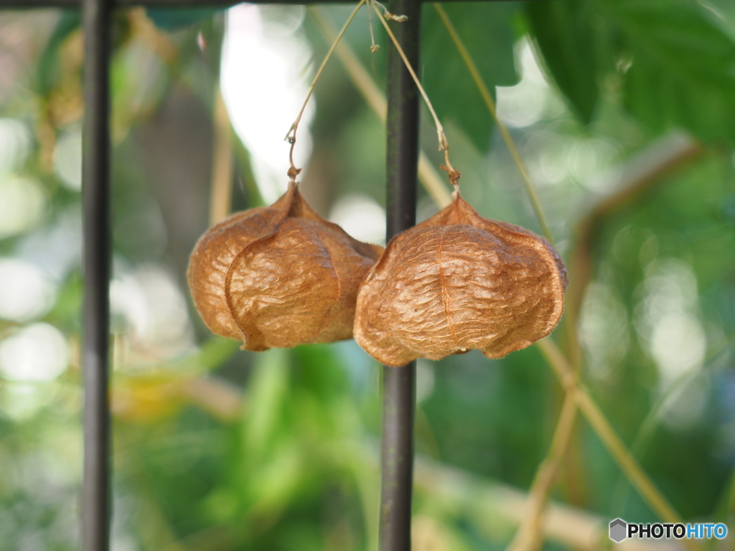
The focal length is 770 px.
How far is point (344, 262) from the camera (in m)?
0.107
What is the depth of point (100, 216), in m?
0.121
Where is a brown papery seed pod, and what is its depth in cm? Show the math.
Position in the image: (459, 290)
Edges: (356, 312), (564, 268)
Apparent size = √((564 − 356)² + (312 − 268)²) = 213 px
Physical size ≈ 2.8 cm
Depth = focal length × physical size / apparent size = 770 × 2.8 / 213 = 10.1 cm
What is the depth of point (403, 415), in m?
0.111
